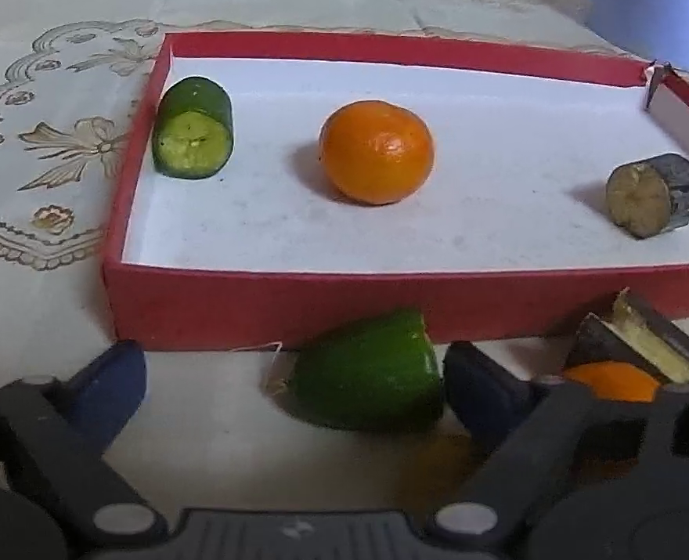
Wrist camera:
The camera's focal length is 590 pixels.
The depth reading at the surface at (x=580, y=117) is 32 cm.
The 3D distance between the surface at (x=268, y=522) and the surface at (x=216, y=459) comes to 8 cm.
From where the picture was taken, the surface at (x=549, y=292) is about 17 cm away.
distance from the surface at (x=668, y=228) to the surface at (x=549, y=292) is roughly 11 cm
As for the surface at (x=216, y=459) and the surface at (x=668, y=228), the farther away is the surface at (x=668, y=228).
